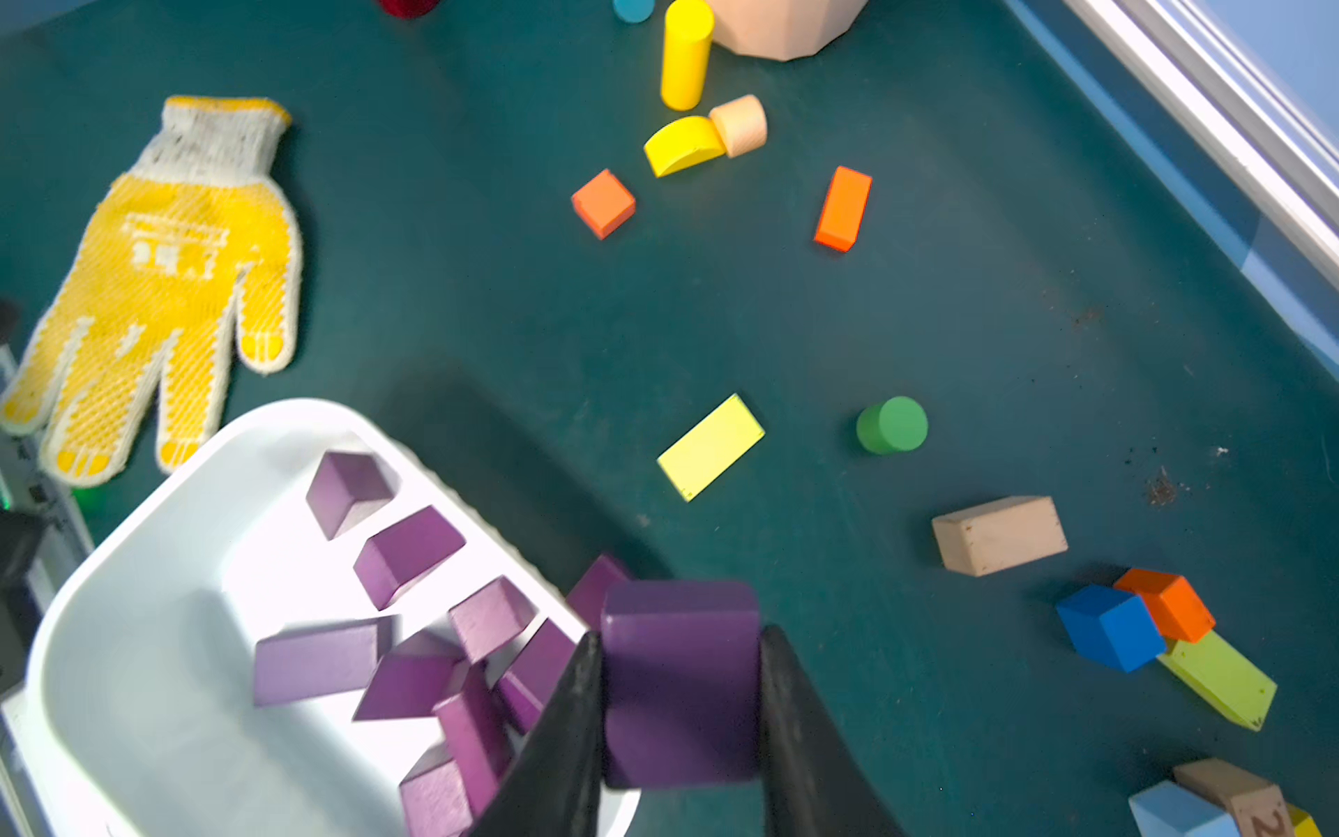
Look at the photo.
Need the farther of the tan block at pixel <1006, 533> and the purple brick at pixel <681, 629> from the camera. -> The tan block
Jaw opening for the purple brick at pixel <681, 629> (inches)? -> About 1.1 inches
Estimate how far the blue block at pixel <1109, 623> lies from the purple brick at pixel <681, 629> in the physical scene. I need it in inches. -> About 12.5 inches
Quick one: depth of the blue block at pixel <1109, 623> (inches)? -> About 10.5 inches
